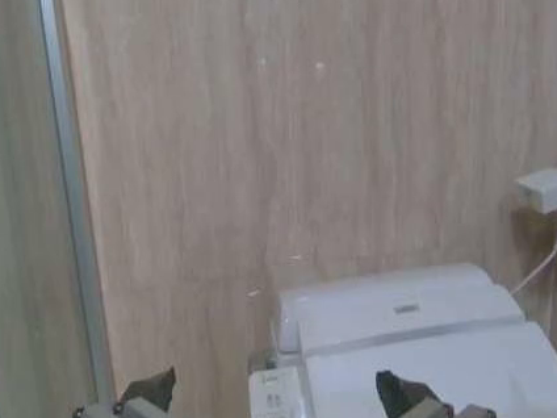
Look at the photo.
- how far away is point [252, 120] from the camera in this shot
- 0.885 m
- Which one is less deep in the scene, point [12, 74] or point [225, 359]?
- Point [12, 74]
- Could you estimate how far point [17, 134] is from the camera?
- 0.804 m
- From where this photo was taken, how far away is point [334, 40]?
- 0.882 m
- What depth would a depth sensor at the camera report for point [361, 125]?
- 0.915 m
- From where this photo was taken, how far away is point [26, 345]?
- 0.832 m
